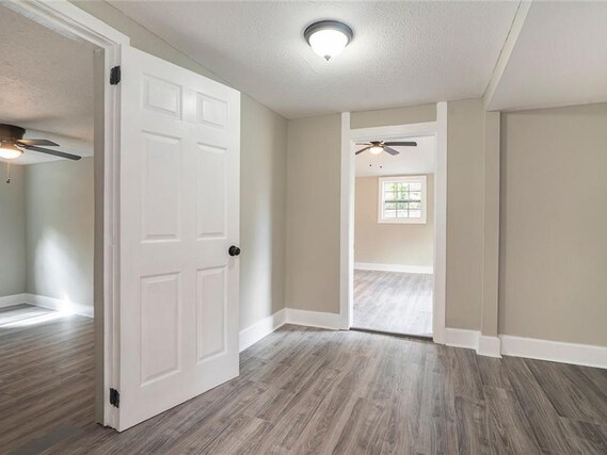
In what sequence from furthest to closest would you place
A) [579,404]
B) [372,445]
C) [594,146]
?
[594,146], [579,404], [372,445]

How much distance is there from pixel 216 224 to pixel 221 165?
1.43 ft

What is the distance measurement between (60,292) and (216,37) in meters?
4.77

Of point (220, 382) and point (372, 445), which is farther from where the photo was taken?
point (220, 382)

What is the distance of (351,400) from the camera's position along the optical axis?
214 centimetres

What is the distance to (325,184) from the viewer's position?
361 cm

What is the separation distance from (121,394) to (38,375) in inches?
53.3

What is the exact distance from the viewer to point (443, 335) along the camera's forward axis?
3.09 meters

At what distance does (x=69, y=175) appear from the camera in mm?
4887

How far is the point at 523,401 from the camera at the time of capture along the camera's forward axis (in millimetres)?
2089

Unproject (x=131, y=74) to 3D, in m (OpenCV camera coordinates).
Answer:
(-0.98, -0.88, 1.83)

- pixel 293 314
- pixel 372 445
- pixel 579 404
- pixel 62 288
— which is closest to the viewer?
pixel 372 445

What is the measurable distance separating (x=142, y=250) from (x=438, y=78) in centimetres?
261

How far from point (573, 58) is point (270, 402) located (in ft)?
9.68

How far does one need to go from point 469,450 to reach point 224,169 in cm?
231

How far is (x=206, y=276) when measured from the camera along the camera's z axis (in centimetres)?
225

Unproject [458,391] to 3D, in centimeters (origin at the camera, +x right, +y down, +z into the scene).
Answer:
(112, 119, 222)

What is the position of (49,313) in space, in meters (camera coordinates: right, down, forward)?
(-3.64, 1.24, 4.66)

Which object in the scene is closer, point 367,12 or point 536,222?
point 367,12

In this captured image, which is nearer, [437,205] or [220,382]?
[220,382]

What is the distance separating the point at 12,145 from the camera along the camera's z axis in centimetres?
355

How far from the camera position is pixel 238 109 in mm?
2468

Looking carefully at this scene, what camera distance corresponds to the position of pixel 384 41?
208 cm
